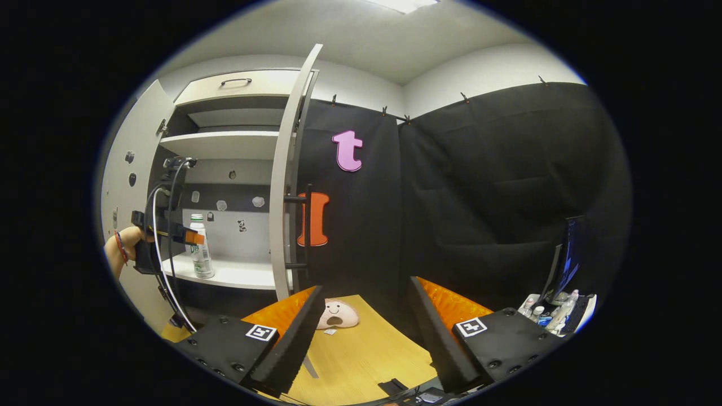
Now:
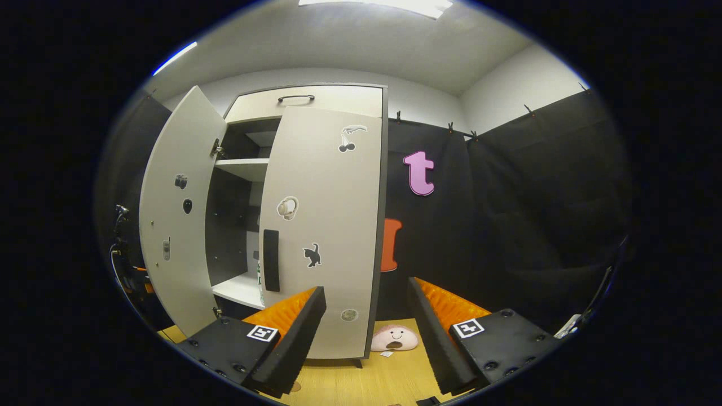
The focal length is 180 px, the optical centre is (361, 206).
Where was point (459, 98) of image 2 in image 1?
[403, 87]
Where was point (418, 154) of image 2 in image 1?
[348, 133]
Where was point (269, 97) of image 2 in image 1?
[214, 81]
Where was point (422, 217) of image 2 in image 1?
[348, 192]
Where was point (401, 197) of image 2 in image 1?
[329, 173]
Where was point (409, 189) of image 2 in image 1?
[337, 165]
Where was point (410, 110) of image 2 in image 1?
[348, 94]
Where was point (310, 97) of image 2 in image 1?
[248, 80]
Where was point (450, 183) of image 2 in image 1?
[378, 161]
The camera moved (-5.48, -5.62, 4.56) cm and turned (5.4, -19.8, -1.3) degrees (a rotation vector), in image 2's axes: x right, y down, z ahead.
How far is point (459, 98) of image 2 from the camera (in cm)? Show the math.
Same point in image 1: (403, 87)
Lens distortion: too large to triangulate
Estimated depth ~ 178.0 cm
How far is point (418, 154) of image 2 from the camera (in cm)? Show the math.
Same point in image 1: (348, 133)
Lens distortion: too large to triangulate
Estimated depth ~ 96.4 cm
